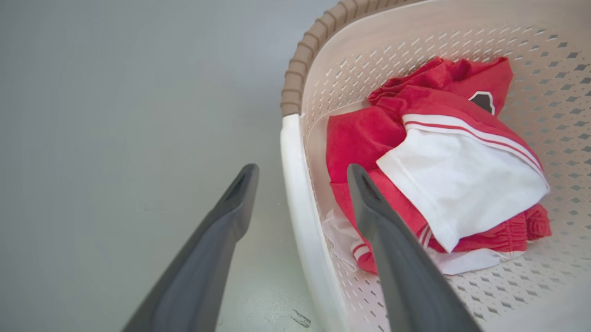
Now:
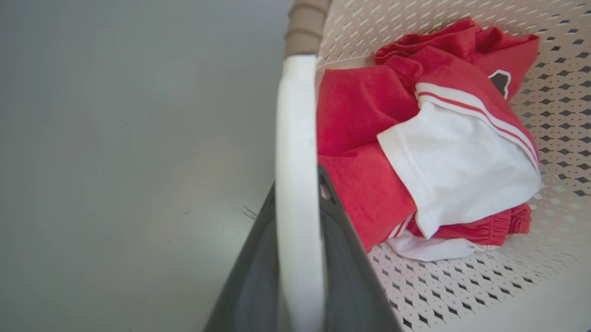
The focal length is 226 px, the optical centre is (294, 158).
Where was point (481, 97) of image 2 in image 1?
[463, 117]
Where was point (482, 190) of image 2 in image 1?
[485, 196]
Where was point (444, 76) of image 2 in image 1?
[424, 106]
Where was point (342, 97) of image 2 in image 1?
[344, 134]
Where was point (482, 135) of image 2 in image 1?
[469, 148]
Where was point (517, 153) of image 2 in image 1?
[509, 159]
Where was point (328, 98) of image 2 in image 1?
[333, 137]
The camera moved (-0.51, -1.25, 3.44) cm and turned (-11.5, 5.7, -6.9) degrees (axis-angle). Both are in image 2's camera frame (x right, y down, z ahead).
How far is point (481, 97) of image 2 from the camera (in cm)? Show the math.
Same point in image 1: (463, 117)
Lens distortion: too large to triangulate
Depth ~ 15.2 cm
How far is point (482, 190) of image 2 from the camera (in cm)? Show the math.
Same point in image 1: (485, 196)
Lens distortion: too large to triangulate
Depth ~ 16.4 cm
